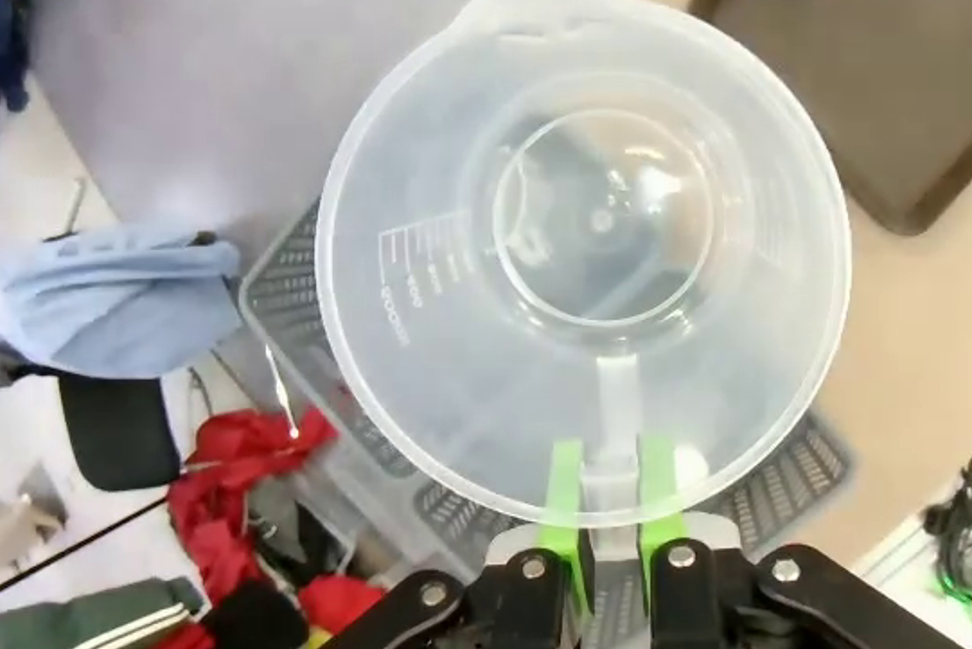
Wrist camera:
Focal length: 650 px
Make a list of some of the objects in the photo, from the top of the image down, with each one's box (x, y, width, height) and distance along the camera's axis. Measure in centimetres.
1. red cloth: [167, 406, 167, 198]; 152.6 cm
2. red cloth: [298, 575, 86, 60]; 149.9 cm

